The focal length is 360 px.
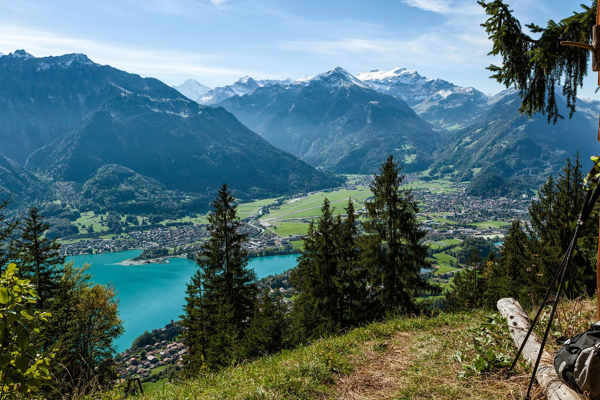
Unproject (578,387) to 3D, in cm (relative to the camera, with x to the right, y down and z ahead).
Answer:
(246, 165, 330)

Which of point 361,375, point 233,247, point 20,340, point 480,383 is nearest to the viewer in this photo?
point 20,340

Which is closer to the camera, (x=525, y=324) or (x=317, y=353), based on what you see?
(x=525, y=324)

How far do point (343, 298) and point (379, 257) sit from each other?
379cm

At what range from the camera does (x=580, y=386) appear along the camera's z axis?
3.24 metres

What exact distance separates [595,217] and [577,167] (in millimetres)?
4970

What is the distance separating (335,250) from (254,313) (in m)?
5.75

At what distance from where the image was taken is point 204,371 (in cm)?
693

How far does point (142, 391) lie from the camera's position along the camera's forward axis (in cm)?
501

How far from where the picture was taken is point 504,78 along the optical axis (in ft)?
20.2

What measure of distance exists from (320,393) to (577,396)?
2.54m

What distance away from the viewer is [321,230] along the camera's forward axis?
61.9ft

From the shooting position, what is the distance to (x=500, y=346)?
15.3ft

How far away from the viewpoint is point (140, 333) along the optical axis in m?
47.8

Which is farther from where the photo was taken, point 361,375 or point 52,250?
point 52,250

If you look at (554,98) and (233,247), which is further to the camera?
(233,247)

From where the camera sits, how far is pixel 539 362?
382cm

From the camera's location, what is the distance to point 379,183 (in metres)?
16.3

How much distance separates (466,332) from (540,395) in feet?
6.83

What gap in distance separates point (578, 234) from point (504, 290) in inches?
639

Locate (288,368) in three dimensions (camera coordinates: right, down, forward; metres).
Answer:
(-0.16, 2.31, 5.07)

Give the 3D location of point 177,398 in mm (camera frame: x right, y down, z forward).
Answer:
(-1491, 2400, 4464)

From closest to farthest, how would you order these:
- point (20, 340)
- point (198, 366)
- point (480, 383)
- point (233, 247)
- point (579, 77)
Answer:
point (20, 340)
point (480, 383)
point (579, 77)
point (198, 366)
point (233, 247)
